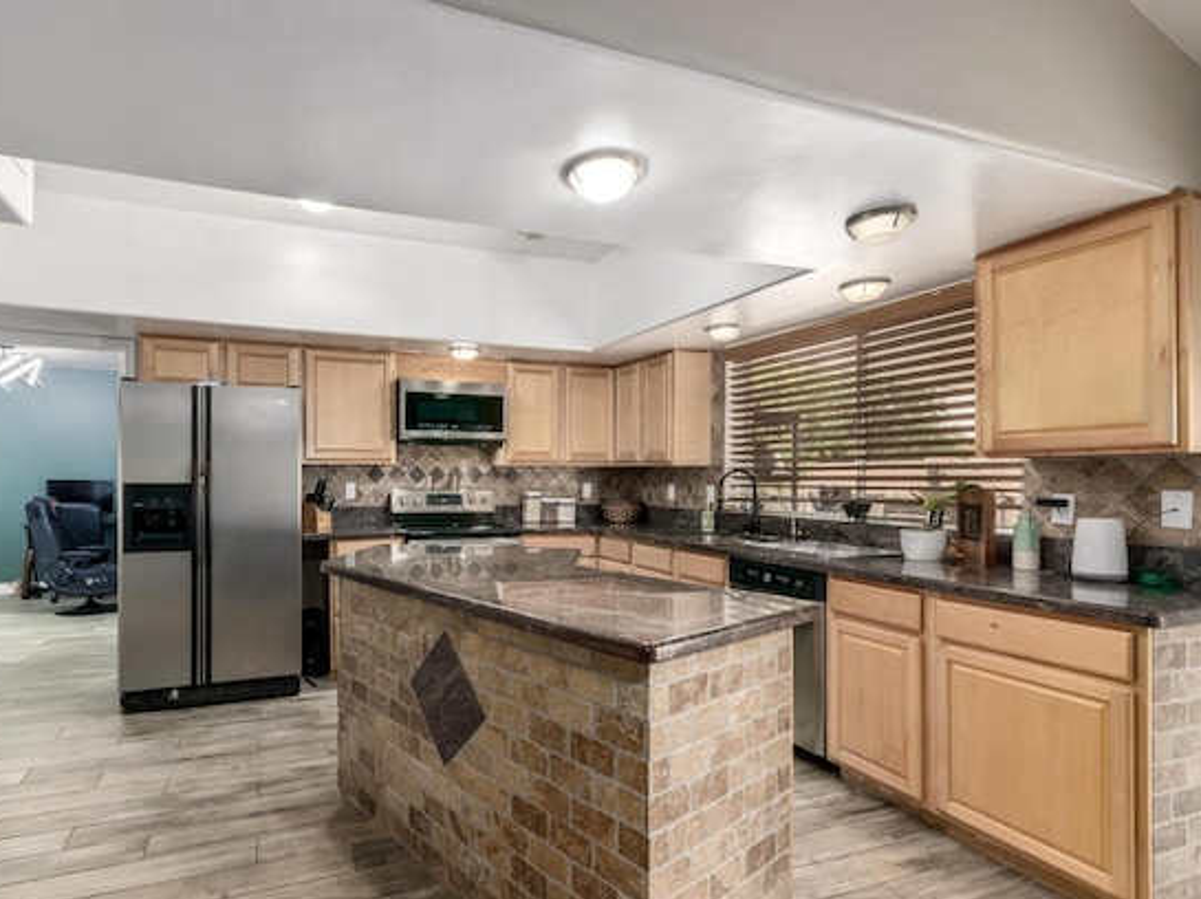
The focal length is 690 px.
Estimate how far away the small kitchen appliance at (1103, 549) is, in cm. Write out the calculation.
Opposite edges: (1099, 517), (1100, 581)
Actual size ≈ 22.4 cm
Size in the image = √((1100 − 1099)² + (581 − 517)²) = 64 px
Distance = focal length × actual size ÷ size in the image = 690 × 22.4 ÷ 64 = 241.5 cm
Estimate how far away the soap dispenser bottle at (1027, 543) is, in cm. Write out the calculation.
Opposite edges: (1026, 507), (1026, 571)
Actual size ≈ 25.0 cm
Size in the image = 571 − 507 = 64 px
Distance = focal length × actual size ÷ size in the image = 690 × 25.0 ÷ 64 = 269.5 cm
